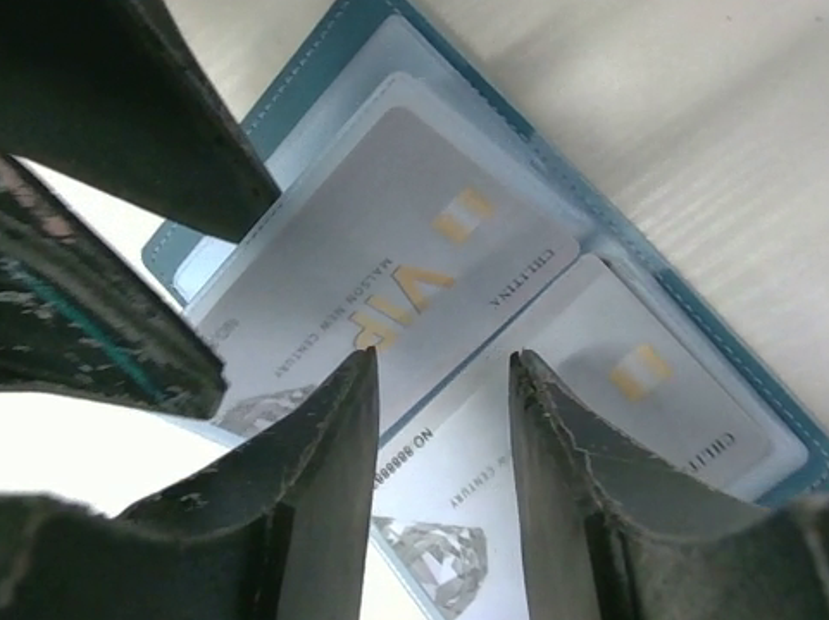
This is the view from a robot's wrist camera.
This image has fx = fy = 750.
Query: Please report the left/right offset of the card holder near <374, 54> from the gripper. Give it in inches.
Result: 0.6 in to the left.
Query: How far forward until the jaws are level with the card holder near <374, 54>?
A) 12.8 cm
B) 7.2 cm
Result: B
